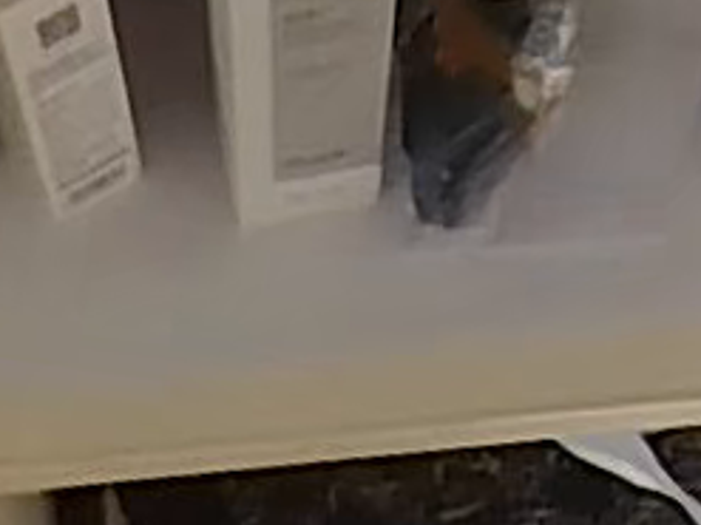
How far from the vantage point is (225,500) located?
32.60 inches

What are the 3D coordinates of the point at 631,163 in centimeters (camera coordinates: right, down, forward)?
(9.9, -3.5, 62.9)

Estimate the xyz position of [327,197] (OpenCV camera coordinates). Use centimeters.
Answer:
(-0.8, -2.4, 63.6)

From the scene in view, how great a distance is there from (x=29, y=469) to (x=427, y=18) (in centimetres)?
21.2

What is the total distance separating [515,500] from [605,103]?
0.269m

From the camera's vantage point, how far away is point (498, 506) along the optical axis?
0.826 metres

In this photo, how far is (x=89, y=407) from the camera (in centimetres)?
62.6

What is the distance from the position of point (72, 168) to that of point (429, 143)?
0.128 metres

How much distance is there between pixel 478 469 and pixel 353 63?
32.4 centimetres

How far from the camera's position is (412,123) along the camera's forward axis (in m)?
0.639

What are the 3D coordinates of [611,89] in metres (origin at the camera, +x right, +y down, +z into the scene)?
(0.090, -0.060, 0.613)

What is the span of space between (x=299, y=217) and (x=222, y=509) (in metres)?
0.236

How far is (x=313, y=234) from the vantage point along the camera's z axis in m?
0.642

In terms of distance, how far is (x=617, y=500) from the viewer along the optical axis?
825mm

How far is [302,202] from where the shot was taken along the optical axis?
0.635 meters

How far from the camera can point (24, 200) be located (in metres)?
0.657

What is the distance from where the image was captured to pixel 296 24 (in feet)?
1.788

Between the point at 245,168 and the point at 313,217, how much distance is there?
35 mm
